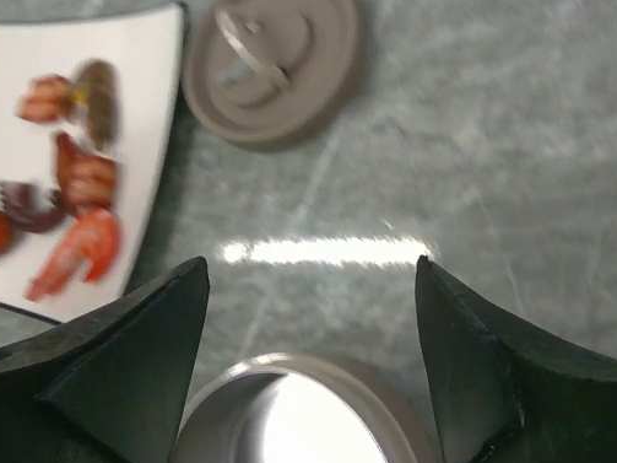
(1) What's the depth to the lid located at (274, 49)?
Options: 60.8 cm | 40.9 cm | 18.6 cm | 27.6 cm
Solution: 27.6 cm
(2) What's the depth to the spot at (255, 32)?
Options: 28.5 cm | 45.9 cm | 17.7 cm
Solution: 28.5 cm
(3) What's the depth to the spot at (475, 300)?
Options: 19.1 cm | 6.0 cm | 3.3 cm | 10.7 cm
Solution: 10.7 cm
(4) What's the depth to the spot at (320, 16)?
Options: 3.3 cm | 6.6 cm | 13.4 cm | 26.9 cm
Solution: 26.9 cm
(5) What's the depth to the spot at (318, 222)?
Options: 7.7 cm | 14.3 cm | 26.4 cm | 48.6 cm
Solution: 26.4 cm
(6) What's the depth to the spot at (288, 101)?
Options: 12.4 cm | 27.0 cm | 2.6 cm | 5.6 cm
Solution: 27.0 cm
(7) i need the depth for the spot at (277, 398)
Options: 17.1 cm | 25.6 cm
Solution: 25.6 cm
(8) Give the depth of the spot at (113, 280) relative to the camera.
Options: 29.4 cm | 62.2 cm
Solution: 29.4 cm
